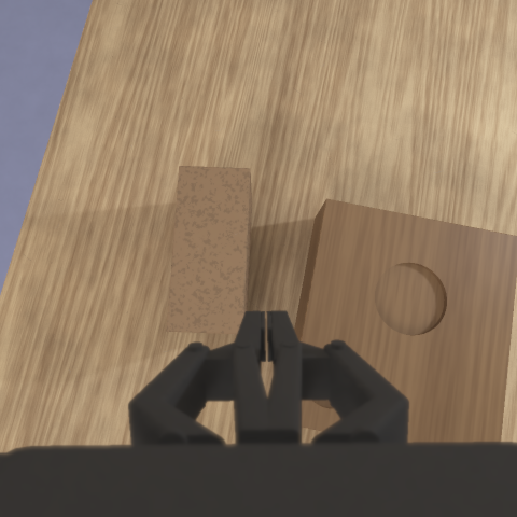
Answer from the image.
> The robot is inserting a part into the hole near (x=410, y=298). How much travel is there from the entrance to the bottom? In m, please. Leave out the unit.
0.004
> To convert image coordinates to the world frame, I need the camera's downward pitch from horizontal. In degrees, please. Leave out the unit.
82
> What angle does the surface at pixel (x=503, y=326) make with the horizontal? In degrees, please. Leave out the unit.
0
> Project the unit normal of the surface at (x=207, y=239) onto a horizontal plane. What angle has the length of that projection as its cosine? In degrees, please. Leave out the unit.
90
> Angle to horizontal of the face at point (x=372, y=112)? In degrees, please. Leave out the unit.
0
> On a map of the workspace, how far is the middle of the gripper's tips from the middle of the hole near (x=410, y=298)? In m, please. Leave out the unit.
0.112
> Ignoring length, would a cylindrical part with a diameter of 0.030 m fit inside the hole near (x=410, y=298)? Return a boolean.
true
